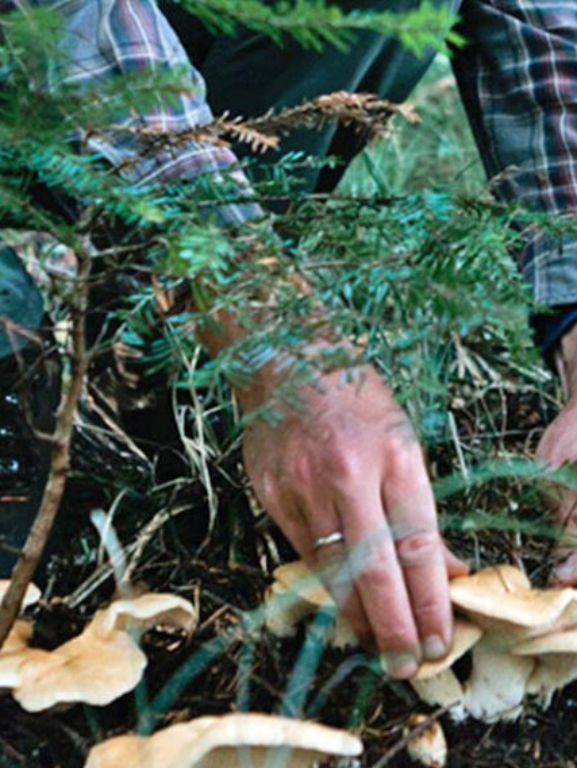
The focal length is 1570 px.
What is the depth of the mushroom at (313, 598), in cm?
82.2
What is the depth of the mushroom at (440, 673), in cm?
80.5
